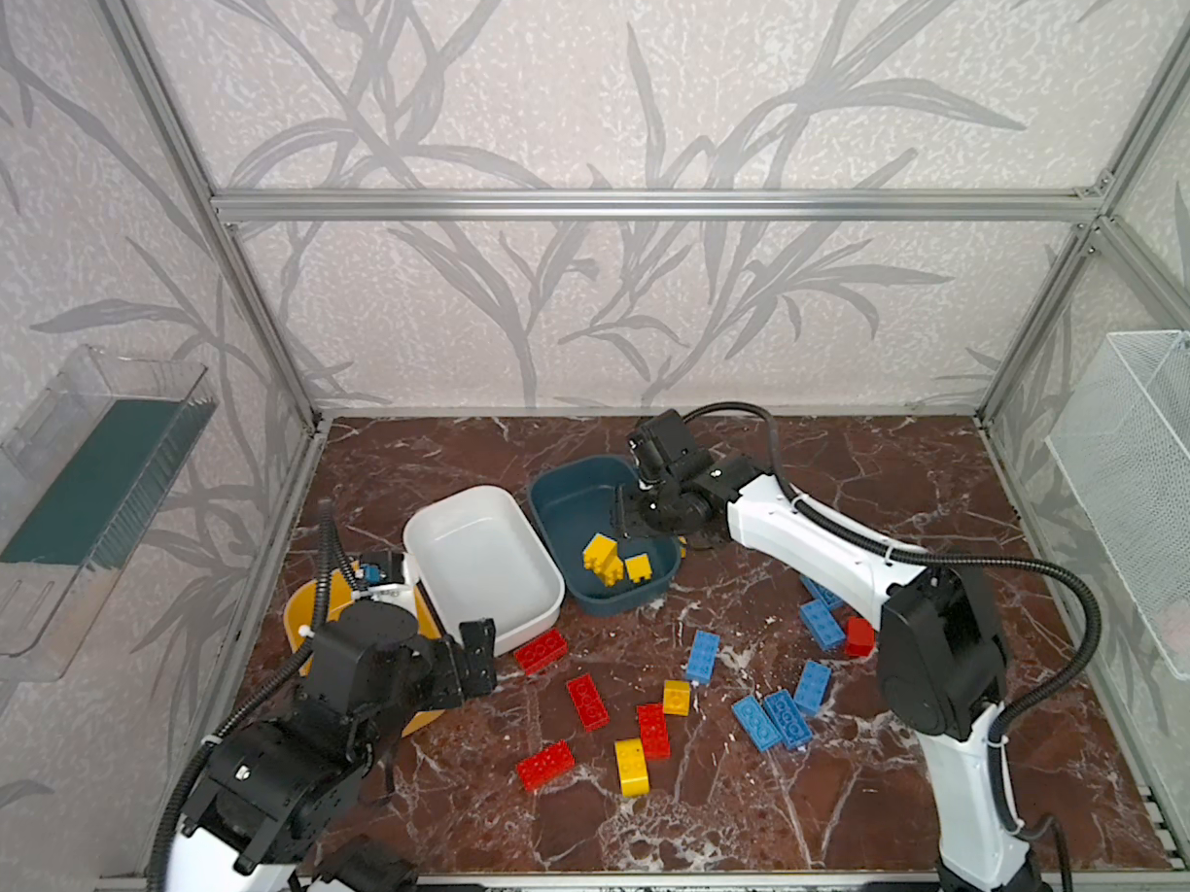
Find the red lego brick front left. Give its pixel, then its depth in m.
(554, 761), 0.844 m
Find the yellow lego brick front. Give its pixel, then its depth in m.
(631, 759), 0.845 m
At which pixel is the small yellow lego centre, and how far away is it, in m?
(676, 702), 0.896 m
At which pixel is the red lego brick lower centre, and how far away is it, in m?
(655, 730), 0.863 m
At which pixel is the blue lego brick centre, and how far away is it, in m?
(704, 657), 0.935 m
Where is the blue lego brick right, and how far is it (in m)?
(811, 691), 0.903 m
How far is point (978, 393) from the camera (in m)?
1.25
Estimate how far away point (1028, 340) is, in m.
1.12
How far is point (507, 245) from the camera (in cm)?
103.2
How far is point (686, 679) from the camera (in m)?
0.92
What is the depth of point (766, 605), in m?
1.00
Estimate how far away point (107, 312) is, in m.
0.80
